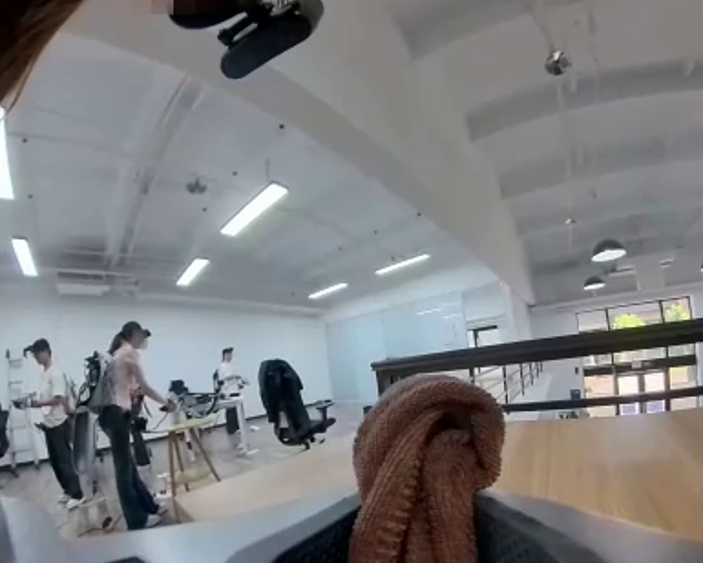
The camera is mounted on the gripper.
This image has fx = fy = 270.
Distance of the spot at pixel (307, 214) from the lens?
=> 4.99 m
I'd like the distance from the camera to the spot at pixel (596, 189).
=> 3.52 m
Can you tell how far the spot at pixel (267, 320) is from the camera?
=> 7.05 m
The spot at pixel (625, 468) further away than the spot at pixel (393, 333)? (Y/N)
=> N
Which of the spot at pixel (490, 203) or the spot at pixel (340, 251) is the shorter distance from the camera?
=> The spot at pixel (490, 203)
